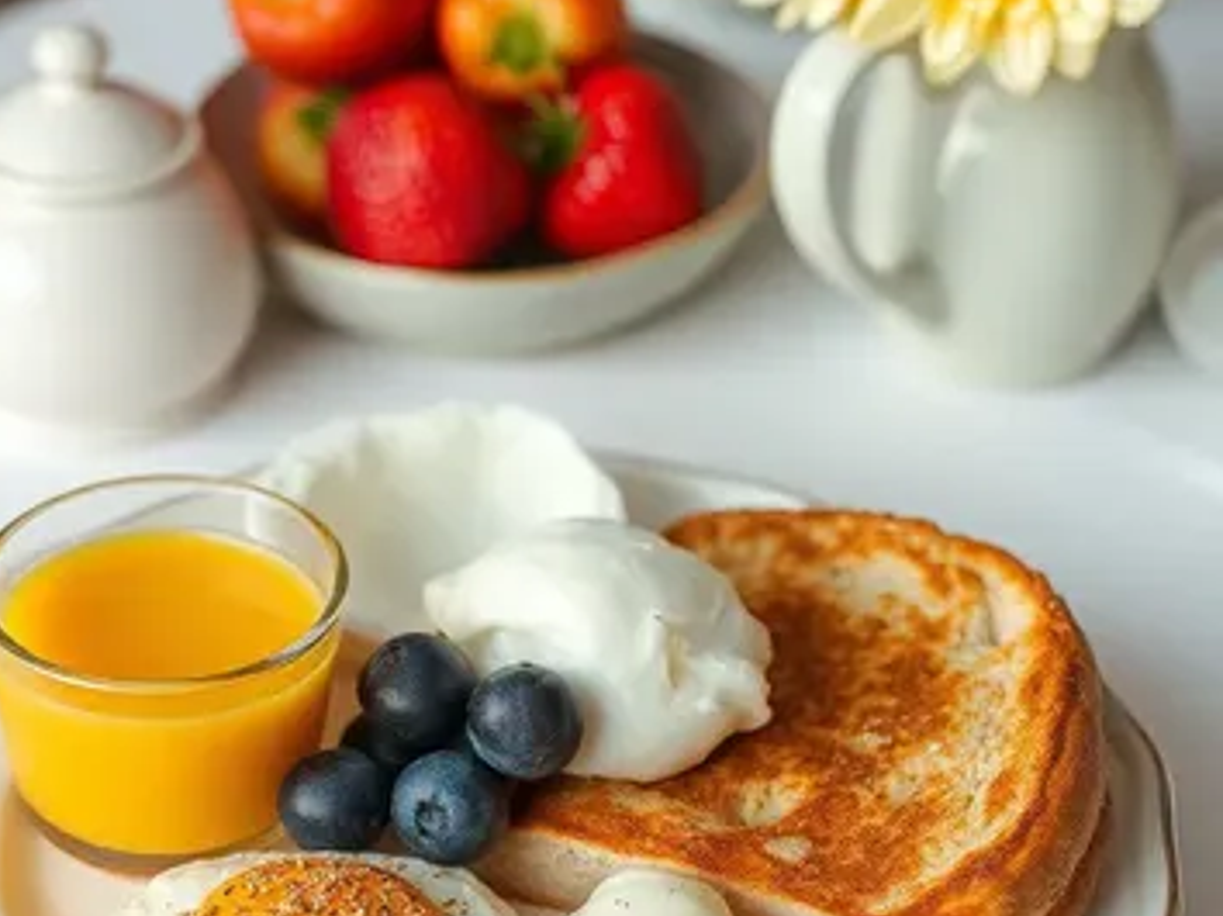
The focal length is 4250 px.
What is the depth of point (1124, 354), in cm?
97.7
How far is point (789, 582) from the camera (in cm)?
84.7
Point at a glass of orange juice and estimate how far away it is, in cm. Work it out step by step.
Position in the image: (160, 658)
Edge pixels: (108, 855), (209, 478)
Span in pixels = sqrt((209 - 108)^2 + (855 - 478)^2) = 390 px
Real span: about 7.5 cm
Depth = focal length * real span / span in pixels = 4250 * 7.5 / 390 = 81.7 cm
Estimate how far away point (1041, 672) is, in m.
0.801
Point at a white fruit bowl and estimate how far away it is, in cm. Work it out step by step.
Position in the image: (519, 292)
Edge pixels: (271, 271), (761, 202)
Span in pixels = sqrt((761 - 271)^2 + (271 - 202)^2) = 495 px
Real span: about 11.3 cm
Depth = focal length * real span / span in pixels = 4250 * 11.3 / 495 = 97.0 cm
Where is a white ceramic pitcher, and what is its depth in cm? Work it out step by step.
Position in the image: (982, 202)
Edge pixels: (775, 150), (1165, 247)
Span in pixels = sqrt((1165 - 775)^2 + (247 - 150)^2) = 402 px
Real span: about 8.9 cm
Depth = focal length * real span / span in pixels = 4250 * 8.9 / 402 = 94.1 cm
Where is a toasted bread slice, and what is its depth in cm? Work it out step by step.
Position in the image: (872, 765)
Edge pixels: (499, 883), (1093, 689)
Span in pixels = sqrt((1093 - 499)^2 + (883 - 689)^2) = 625 px
Real span: about 11.6 cm
Depth = focal length * real span / span in pixels = 4250 * 11.6 / 625 = 78.9 cm
